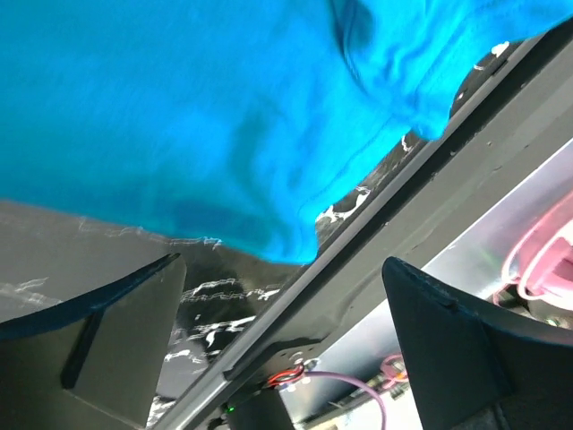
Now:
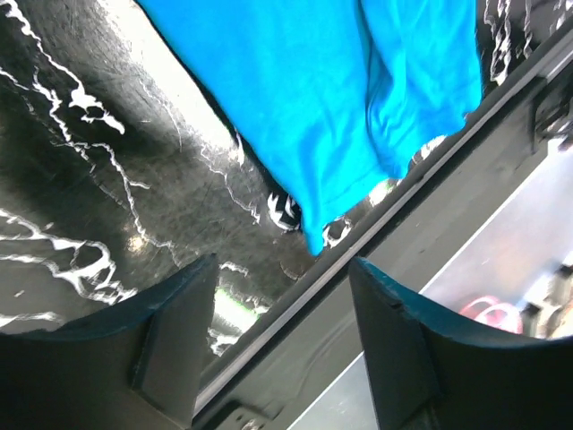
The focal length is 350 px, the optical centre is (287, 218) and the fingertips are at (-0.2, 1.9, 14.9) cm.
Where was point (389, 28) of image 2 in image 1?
out of view
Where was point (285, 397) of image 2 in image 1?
[329, 328]
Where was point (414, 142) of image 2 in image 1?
[464, 59]
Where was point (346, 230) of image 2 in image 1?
[362, 197]
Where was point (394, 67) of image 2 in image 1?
out of view
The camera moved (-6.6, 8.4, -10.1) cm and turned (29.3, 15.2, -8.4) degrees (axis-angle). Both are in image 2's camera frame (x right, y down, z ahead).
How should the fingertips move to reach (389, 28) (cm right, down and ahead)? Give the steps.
Match in image 1: out of view, so can't triangulate
Depth ~ 20.4 cm
Right of the camera = (x - centre x) * depth / focal length = (389 - 287) * 20.4 / 350 = 5.9 cm
Down from the camera = (y - centre y) * depth / focal length = (28 - 218) * 20.4 / 350 = -11.1 cm
Offset = (right, down, depth) - fingertips = (5.9, -11.1, 20.4) - (-0.2, 1.9, 14.9) = (6.1, -13.0, 5.5) cm
Is that point where the fingertips would close? no
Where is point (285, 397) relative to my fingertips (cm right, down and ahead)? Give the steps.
Match in image 1: (329, 328)
Lens distortion: small
Corrected for the turn = (329, 328) rotated by (-29.3, -15.2, 8.4) degrees = (191, 593)
Parallax in y = 593 - 397 = 196 px
Pixels from centre = 593 - 218 = 375 px
Depth = (focal length * move down - pixels from centre * move ahead) / parallax = (350 * 8.4 - 375 * (-10.1)) / 196 = (2940 - (-3787.5)) / 196 = 6727.5 / 196 = 34.3 cm
Right of the camera ~ -0.3 cm
Down from the camera ~ 17.7 cm
Offset = (right, down, depth) - fingertips = (-0.3, 17.7, 34.3) - (-0.2, 1.9, 14.9) = (-0.1, 15.8, 19.4) cm
Is that point where the fingertips would close? no
